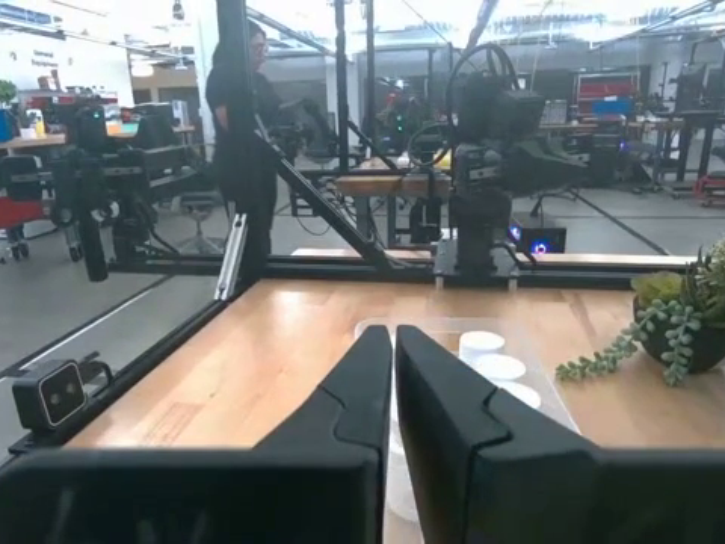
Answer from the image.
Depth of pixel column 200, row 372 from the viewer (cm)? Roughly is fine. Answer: 51
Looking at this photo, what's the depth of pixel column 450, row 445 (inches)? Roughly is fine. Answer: 3
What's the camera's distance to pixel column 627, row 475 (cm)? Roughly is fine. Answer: 4
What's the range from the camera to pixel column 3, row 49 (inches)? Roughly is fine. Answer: 158
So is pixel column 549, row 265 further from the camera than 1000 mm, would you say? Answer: no
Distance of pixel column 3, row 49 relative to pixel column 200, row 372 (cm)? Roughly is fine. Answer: 495
